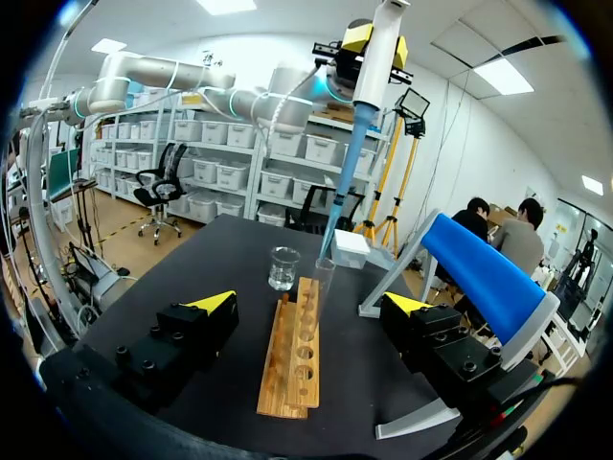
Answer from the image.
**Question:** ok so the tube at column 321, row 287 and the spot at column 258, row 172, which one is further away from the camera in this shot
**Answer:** The spot at column 258, row 172.

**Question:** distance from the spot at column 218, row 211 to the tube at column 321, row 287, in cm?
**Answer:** 208.7 cm.

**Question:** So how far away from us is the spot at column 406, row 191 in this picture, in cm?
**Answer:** 229.8 cm.

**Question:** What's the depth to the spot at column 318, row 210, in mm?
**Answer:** 1656 mm.

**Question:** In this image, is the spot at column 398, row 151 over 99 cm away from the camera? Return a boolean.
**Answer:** True

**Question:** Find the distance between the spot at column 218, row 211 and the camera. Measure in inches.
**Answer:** 79.7 in.

